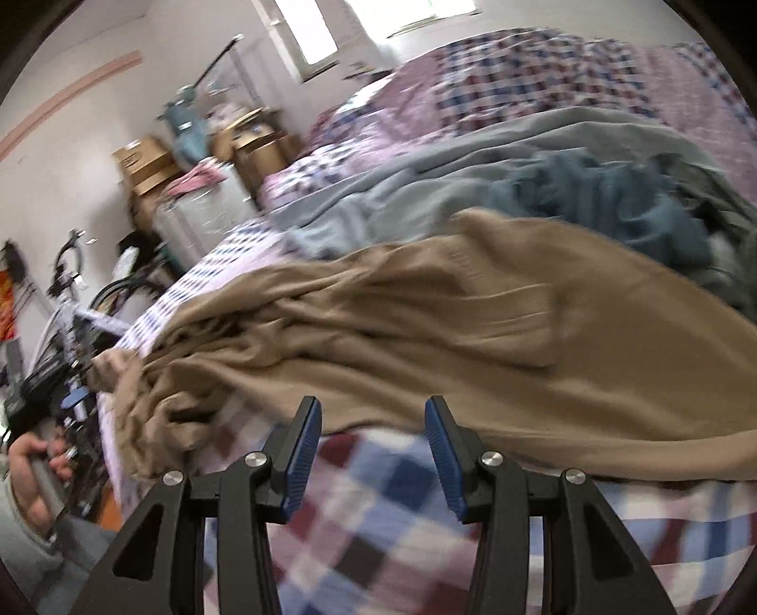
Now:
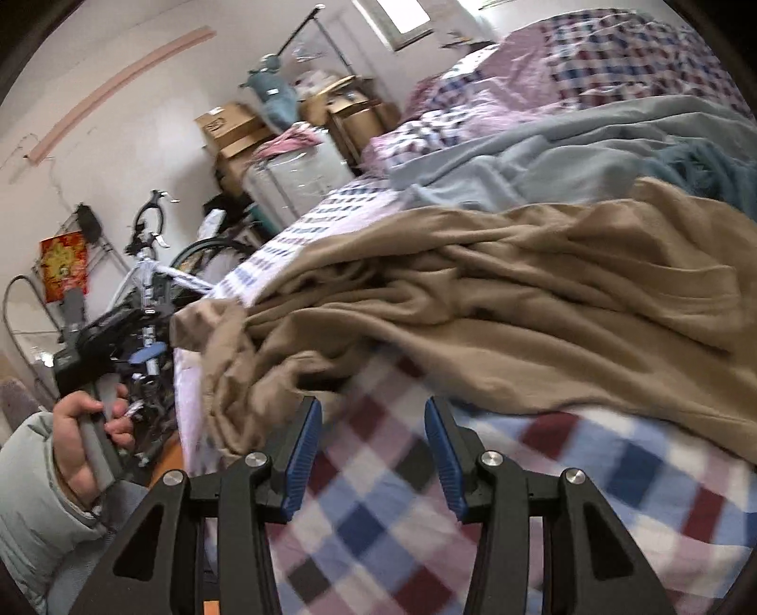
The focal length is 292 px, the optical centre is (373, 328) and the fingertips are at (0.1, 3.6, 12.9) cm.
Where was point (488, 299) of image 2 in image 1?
[307, 342]
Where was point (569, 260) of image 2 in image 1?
[376, 301]
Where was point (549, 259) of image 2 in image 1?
[361, 301]
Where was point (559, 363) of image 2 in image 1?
[355, 392]
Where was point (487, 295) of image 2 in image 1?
[306, 339]
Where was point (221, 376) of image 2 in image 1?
[127, 415]
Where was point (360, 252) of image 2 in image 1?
[214, 310]
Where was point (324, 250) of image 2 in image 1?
[189, 310]
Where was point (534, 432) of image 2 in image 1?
[325, 447]
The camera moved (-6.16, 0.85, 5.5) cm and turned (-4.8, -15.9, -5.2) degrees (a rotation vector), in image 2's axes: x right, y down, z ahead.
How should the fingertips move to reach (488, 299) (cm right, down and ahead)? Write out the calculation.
In image 1: (307, 342)
Lens distortion: too large to triangulate
Depth ≈ 17.2 cm
Right of the camera ≈ 7.2 cm
Down from the camera ≈ -1.8 cm
Offset = (right, down, depth) − fingertips = (7.2, -1.8, 17.2) − (0.1, 3.6, 12.9) = (7.1, -5.4, 4.3) cm
Would closing now pinch that exact spot? no
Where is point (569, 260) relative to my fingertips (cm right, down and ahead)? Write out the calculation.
In image 1: (376, 301)
Lens distortion: too large to triangulate
Depth ≈ 14.7 cm
Right of the camera ≈ 12.2 cm
Down from the camera ≈ -4.2 cm
Offset = (right, down, depth) − fingertips = (12.2, -4.2, 14.7) − (0.1, 3.6, 12.9) = (12.1, -7.8, 1.8) cm
Would closing now pinch that exact spot? no
